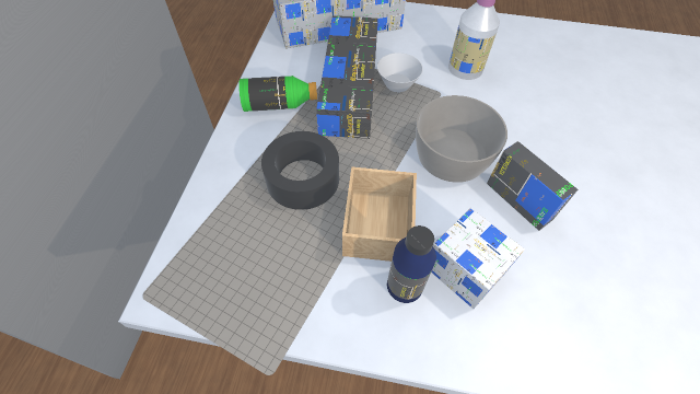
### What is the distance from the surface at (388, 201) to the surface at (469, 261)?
0.168 m.

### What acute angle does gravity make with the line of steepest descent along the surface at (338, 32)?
90°.

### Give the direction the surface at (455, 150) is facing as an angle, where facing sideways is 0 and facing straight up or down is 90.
90°.

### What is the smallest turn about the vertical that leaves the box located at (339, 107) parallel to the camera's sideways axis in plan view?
86°.

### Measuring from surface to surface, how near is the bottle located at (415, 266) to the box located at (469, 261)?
0.016 m.

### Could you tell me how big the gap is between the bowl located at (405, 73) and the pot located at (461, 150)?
0.080 m.

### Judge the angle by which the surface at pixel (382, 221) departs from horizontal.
0°.

